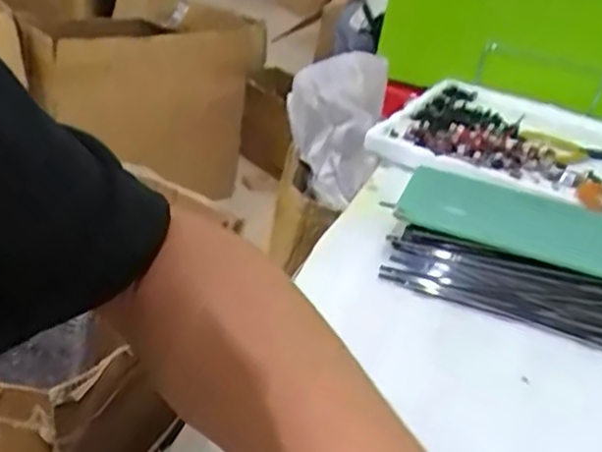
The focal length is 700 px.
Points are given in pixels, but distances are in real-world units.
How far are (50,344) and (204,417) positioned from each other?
934 mm

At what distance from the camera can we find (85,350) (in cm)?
110.9

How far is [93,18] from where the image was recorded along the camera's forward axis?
2.327m

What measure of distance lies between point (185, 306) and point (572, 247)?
0.316 meters

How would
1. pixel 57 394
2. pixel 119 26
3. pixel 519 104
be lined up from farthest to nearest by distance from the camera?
1. pixel 119 26
2. pixel 519 104
3. pixel 57 394

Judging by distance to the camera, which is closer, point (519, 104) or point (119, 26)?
point (519, 104)

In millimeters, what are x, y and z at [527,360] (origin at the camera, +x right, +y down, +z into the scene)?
(138, 82, 428)

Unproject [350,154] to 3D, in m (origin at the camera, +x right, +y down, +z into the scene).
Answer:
(0.059, -0.086, 0.845)

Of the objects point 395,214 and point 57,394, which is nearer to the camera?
point 395,214

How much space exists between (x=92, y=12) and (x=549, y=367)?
7.373ft

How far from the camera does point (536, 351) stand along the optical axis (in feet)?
1.430

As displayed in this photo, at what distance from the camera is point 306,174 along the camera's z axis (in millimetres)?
863

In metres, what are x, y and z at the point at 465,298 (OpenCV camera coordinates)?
(0.110, 0.048, 0.467)

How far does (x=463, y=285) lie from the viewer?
0.476 meters

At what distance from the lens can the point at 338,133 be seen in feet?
2.839

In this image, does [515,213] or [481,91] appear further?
[481,91]

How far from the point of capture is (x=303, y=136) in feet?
2.939

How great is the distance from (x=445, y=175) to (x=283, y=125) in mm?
2179

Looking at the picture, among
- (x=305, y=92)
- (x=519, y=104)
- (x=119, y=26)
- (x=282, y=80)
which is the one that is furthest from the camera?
(x=282, y=80)

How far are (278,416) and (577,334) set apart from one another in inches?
12.96

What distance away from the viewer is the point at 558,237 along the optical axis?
0.478 m

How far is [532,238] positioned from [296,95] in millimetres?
487

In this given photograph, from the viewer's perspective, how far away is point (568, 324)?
45.4 centimetres
